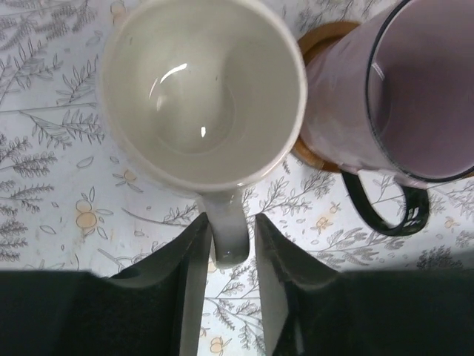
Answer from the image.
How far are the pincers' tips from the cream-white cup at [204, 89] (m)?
The cream-white cup at [204, 89] is 0.08 meters away.
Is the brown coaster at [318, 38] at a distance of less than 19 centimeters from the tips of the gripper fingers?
Yes
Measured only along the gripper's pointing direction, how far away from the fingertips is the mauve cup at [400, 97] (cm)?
Around 9 centimeters forward.
